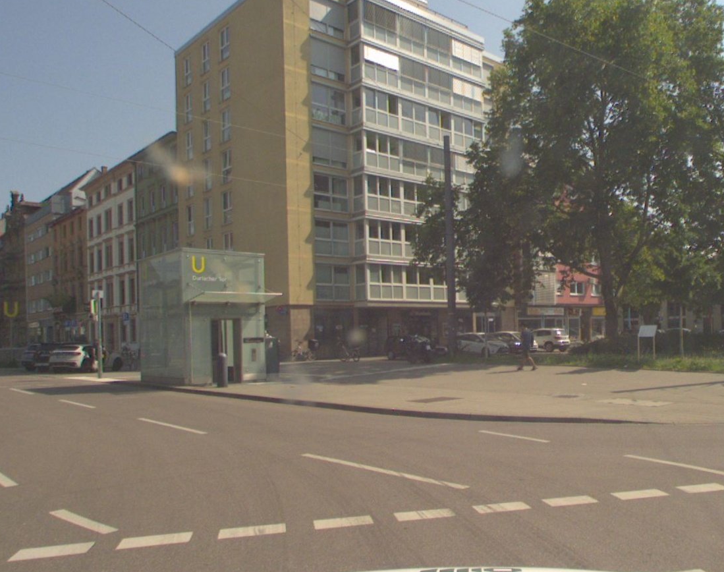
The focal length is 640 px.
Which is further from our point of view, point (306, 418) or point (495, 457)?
point (306, 418)

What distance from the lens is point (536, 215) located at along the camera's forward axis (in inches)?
1415

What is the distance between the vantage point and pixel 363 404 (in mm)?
13280

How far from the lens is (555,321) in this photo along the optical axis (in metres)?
53.0

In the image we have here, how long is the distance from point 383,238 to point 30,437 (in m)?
31.0

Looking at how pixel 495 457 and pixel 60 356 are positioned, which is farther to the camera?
pixel 60 356

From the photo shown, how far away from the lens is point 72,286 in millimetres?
72565

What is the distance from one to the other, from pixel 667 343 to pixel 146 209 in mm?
42431

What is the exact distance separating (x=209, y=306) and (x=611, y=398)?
13125mm

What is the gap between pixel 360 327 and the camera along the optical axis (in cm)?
4067

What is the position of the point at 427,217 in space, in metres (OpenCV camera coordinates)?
(3.87, -3.79, 36.32)

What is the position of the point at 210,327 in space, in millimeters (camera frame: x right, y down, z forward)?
(-4615, 1325, 21133)

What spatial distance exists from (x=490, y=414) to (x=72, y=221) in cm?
6930

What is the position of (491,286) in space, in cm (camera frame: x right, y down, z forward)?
(578, 1, 2757)

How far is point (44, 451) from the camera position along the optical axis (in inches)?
363

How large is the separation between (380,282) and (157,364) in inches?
787

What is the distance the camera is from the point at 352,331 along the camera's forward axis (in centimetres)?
4033

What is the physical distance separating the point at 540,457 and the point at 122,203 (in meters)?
58.9

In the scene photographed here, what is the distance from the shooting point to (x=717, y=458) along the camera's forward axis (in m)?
6.52

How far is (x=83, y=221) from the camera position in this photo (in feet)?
229

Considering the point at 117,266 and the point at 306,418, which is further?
the point at 117,266

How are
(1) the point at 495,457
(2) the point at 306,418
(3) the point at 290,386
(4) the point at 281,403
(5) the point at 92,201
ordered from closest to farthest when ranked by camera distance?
(1) the point at 495,457
(2) the point at 306,418
(4) the point at 281,403
(3) the point at 290,386
(5) the point at 92,201

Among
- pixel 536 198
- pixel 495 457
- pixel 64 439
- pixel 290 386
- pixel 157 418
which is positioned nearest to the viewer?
pixel 495 457
